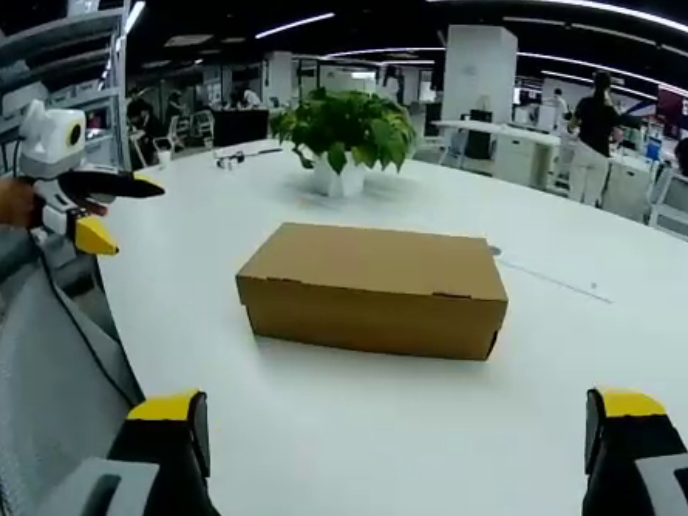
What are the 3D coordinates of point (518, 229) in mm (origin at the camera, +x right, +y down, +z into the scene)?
(397, -66, 669)

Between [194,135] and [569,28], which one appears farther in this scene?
[194,135]

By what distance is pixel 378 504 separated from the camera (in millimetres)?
210

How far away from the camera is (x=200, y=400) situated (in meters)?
0.097

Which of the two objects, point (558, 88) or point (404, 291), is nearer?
point (404, 291)

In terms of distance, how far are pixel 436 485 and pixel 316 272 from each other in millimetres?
247

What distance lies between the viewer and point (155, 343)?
0.380m

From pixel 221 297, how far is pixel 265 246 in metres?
0.129

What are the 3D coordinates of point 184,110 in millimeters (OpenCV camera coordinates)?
(-3187, -2776, 5318)

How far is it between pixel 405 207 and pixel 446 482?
0.657 meters

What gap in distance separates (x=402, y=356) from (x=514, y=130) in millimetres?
3543

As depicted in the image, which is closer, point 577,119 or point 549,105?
point 577,119

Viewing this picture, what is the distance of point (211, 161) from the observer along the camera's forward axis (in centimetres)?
142.1

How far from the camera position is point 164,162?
54.79 inches

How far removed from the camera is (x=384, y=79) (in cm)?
557.2

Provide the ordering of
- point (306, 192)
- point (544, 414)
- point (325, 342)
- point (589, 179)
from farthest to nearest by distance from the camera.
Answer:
point (589, 179)
point (306, 192)
point (325, 342)
point (544, 414)

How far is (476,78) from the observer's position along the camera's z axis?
4712mm

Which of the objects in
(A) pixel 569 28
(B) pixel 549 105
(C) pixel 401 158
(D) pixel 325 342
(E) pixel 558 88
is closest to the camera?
(D) pixel 325 342

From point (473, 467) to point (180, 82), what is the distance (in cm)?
712.1

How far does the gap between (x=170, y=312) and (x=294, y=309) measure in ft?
0.735

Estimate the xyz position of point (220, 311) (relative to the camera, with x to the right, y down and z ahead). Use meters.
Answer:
(-0.181, 0.076, 0.446)

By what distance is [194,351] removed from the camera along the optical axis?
1.220 feet

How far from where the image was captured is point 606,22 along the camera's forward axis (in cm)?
243.2
